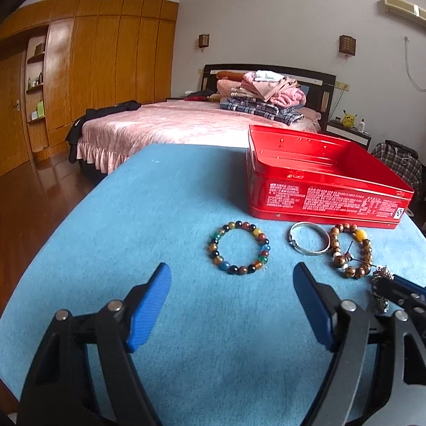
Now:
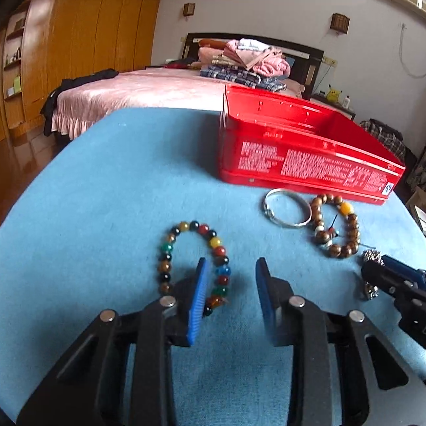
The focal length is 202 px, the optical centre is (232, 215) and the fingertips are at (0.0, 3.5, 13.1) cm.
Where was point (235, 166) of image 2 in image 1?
[264, 204]
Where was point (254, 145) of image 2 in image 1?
[280, 185]
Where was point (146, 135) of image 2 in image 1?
[180, 173]
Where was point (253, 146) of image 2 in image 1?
[279, 186]
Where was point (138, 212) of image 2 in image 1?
[183, 243]
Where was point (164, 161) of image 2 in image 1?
[200, 198]
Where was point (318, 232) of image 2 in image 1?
[335, 257]
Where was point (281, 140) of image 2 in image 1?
[302, 180]
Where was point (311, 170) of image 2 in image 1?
[328, 204]
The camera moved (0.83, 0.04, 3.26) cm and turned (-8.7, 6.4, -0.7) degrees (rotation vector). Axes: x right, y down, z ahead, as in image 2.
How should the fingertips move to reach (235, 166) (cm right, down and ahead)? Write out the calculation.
In image 1: (264, 204)
Lens distortion: small
With the camera's turn undone = (264, 204) rotated by (8.7, -6.4, 0.7) degrees = (242, 173)
Shift in x = 242 - 235 = 7 px, too small to triangulate
Depth ~ 19.1 cm
Right of the camera ~ 0.3 cm
Down from the camera ~ -4.8 cm
From the fingertips = (right, down, depth) - fingertips = (0.3, -4.8, 19.1) - (0.0, 3.5, 13.1) = (0.3, -8.3, 6.0) cm
Would the fingertips close on that exact spot? no
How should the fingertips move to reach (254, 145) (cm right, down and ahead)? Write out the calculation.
In image 1: (280, 185)
Lens distortion: small
With the camera's turn undone = (280, 185) rotated by (8.7, -6.4, 0.7) degrees = (258, 154)
Shift in y = 154 - 145 = 9 px, too small to triangulate
Depth ~ 17.5 cm
Right of the camera ~ 2.0 cm
Down from the camera ~ -6.4 cm
From the fingertips = (right, down, depth) - fingertips = (2.0, -6.4, 17.5) - (0.0, 3.5, 13.1) = (2.0, -9.9, 4.4) cm
Would the fingertips close on that exact spot? no
